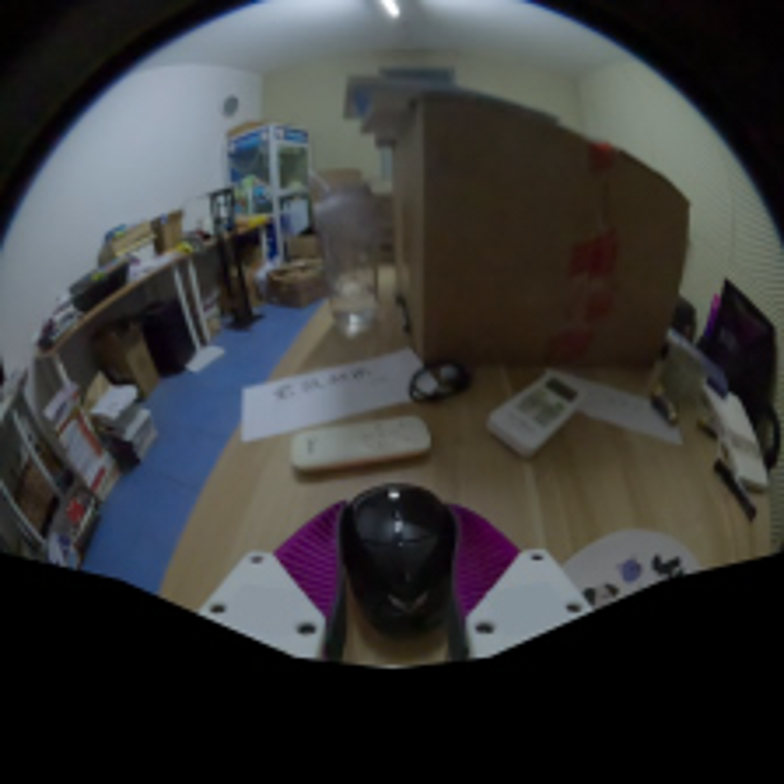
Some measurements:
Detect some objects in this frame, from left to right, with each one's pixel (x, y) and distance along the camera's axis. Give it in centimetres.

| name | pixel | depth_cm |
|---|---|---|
| cardboard box | [166, 232] | 154.8 |
| black computer tower | [166, 330] | 155.7 |
| cardboard box | [299, 285] | 228.6 |
| cardboard box | [306, 246] | 271.5 |
| white paper sheet | [344, 390] | 33.9 |
| clear plastic bottle | [348, 229] | 35.3 |
| white remote control | [390, 439] | 26.1 |
| cardboard box | [526, 239] | 26.7 |
| white air conditioner remote | [533, 414] | 27.4 |
| white paper sheet | [607, 404] | 30.6 |

